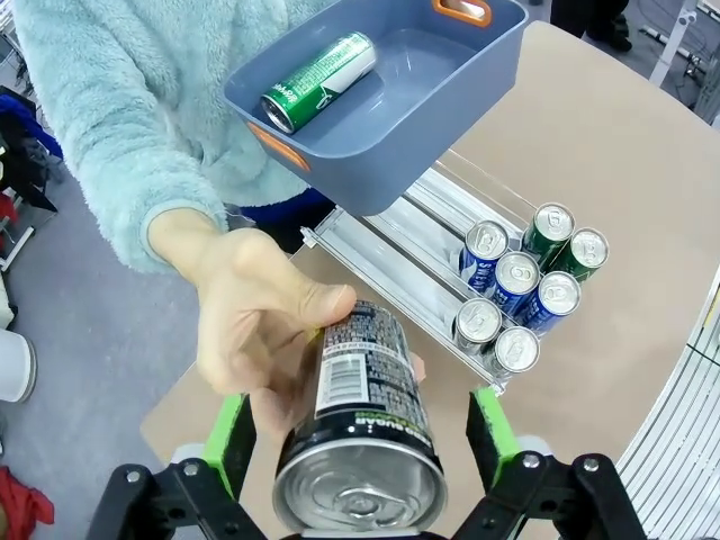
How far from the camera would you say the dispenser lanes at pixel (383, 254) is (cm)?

61.8

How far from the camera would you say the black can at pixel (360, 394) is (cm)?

12.1

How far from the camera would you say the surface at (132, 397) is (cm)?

151.7

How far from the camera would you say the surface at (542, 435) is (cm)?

49.8

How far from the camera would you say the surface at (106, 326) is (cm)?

165.5

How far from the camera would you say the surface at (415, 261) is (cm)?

60.8

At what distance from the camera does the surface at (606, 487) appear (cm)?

7.7

